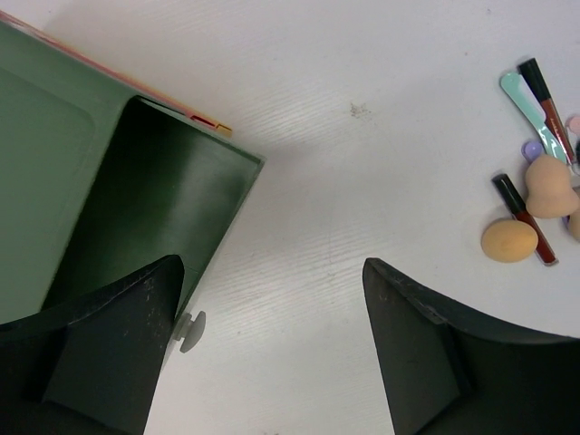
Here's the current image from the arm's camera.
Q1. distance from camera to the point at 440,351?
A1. 7.7 cm.

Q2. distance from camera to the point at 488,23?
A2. 30.7 cm.

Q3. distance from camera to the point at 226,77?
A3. 32.1 cm.

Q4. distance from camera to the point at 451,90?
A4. 31.8 cm.

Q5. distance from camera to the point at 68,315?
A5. 8.4 cm.

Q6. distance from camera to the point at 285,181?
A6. 33.7 cm.

